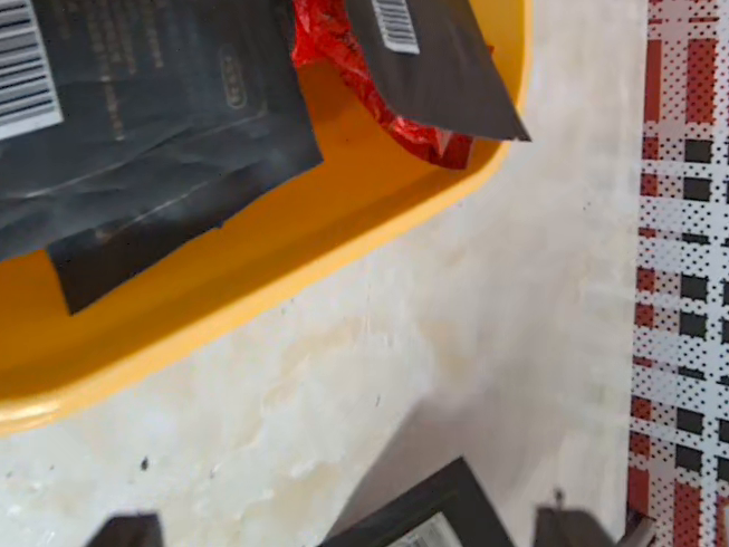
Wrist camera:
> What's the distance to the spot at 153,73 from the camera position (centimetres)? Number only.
16.2
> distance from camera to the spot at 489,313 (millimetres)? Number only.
421
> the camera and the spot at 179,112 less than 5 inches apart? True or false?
false
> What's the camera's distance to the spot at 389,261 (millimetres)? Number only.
335
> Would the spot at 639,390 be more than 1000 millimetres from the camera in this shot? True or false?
false
